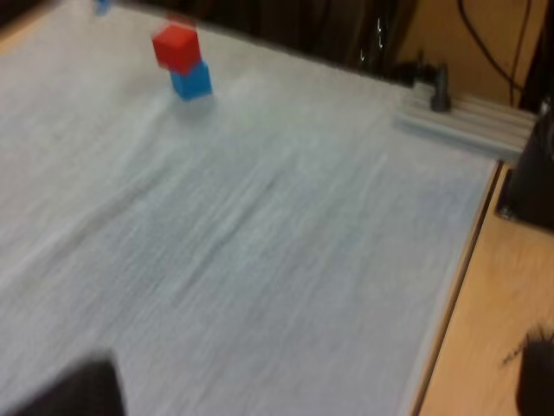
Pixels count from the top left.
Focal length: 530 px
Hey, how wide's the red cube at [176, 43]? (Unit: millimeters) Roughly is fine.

approximately 50 mm

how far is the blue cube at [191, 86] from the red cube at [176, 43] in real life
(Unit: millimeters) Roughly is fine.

approximately 56 mm

